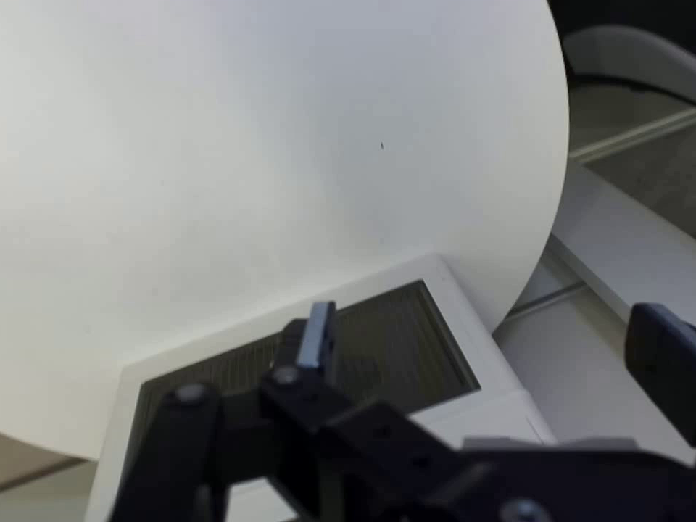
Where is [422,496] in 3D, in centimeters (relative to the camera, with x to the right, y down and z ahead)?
(1.1, 3.5, 7.8)

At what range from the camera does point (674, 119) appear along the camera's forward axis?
1302 millimetres

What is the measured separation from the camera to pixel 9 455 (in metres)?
1.096

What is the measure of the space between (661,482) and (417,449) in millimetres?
41

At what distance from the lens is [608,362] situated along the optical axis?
32.39 inches

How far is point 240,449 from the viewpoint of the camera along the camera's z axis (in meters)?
0.114

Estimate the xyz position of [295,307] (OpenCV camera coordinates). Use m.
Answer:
(-0.072, 0.065, 0.741)

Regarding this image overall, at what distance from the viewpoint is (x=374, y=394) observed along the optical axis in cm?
58.9

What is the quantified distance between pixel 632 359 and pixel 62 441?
2.811ft

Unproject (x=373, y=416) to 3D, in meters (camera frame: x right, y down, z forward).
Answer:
(0.005, 0.028, 0.097)

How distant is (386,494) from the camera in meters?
0.085

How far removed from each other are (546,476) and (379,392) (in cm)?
51.4

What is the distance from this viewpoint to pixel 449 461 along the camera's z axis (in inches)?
3.35

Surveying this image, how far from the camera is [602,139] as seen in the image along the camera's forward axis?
1.297 metres

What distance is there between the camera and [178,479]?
0.089 m

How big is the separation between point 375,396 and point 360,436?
0.512 metres
